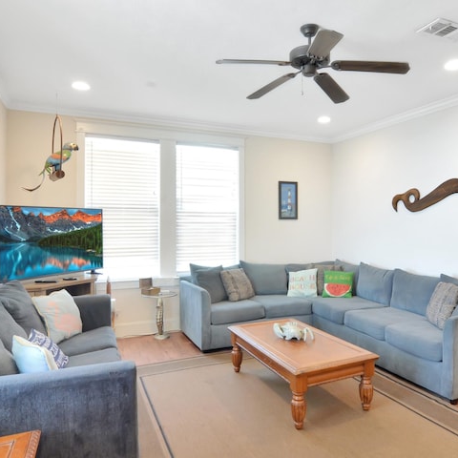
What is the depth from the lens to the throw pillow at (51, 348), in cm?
238.1
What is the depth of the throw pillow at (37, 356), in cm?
194.3
